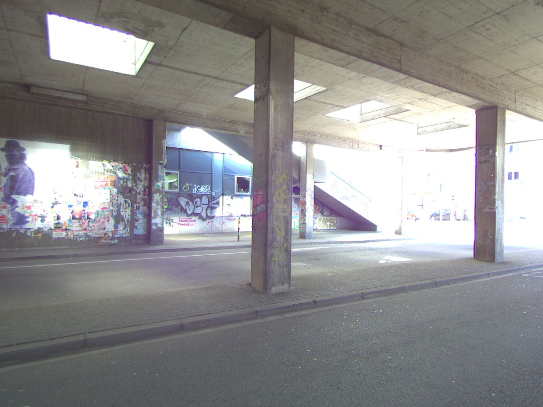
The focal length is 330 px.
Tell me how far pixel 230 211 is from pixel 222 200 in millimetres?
730

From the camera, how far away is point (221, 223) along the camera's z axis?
17592 millimetres

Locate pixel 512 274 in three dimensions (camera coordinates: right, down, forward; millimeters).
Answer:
(5360, 1530, 7495)

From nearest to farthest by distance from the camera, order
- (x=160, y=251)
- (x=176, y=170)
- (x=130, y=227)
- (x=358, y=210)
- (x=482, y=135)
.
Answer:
(x=482, y=135) < (x=160, y=251) < (x=130, y=227) < (x=176, y=170) < (x=358, y=210)

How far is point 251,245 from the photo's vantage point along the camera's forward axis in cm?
553

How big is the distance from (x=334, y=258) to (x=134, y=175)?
24.9 feet

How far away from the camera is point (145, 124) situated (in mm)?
12252

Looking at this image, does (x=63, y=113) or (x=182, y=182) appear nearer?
(x=63, y=113)

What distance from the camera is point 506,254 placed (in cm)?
996

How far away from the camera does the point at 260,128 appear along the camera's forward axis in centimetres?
534

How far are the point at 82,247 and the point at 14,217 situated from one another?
2.18 metres

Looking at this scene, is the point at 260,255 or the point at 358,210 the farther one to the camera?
the point at 358,210

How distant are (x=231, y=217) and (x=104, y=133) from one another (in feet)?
26.2

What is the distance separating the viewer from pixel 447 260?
28.4 ft

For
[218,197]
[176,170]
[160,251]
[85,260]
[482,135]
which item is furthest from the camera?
[218,197]

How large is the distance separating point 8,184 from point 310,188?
1156 cm

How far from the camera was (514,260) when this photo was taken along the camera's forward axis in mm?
8896

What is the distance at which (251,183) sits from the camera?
5.53 m

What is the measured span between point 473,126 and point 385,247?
189 inches

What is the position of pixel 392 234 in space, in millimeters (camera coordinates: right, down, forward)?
(6436, 1618, 17894)

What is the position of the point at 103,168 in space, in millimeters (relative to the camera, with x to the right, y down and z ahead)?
(-5828, -1182, 11491)

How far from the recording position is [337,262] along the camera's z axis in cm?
885

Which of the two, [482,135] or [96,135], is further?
[96,135]
